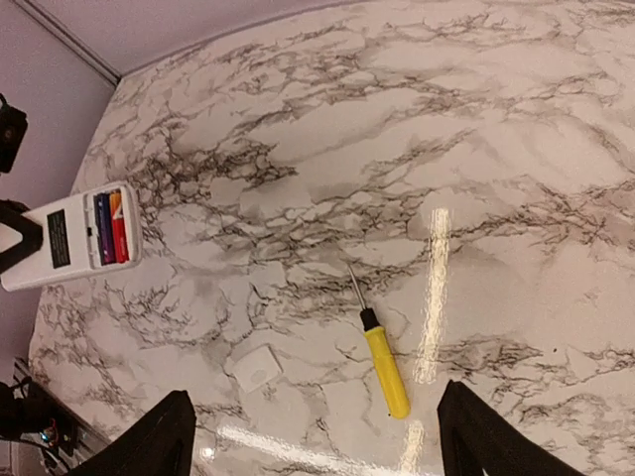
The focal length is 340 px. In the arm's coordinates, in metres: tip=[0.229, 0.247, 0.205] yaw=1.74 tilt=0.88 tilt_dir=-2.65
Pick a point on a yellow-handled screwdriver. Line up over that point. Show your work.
Yellow-handled screwdriver: at (384, 362)
Spot straight below the gripper: (394, 373)
Gap right in the image ≈ -0.009 m
Gap up in the image ≈ 0.010 m
Image right, in the arm's axes = (cos(yaw), sin(yaw)) = (cos(1.74), sin(1.74)) = (-0.168, 0.986)
Image up, in the arm's axes = (-sin(yaw), cos(yaw)) = (-0.986, -0.168)
Move = gap right × image right + gap up × image up = -0.009 × (-0.168, 0.986) + 0.010 × (-0.986, -0.168) = (-0.008, -0.011) m
Goal = tip + move = (0.229, 0.247) + (-0.008, -0.011) = (0.221, 0.236) m
Distance to move = √((-0.008)² + (-0.011)²) = 0.014 m
Already lined up (within 0.02 m)? 0.014 < 0.02, so yes
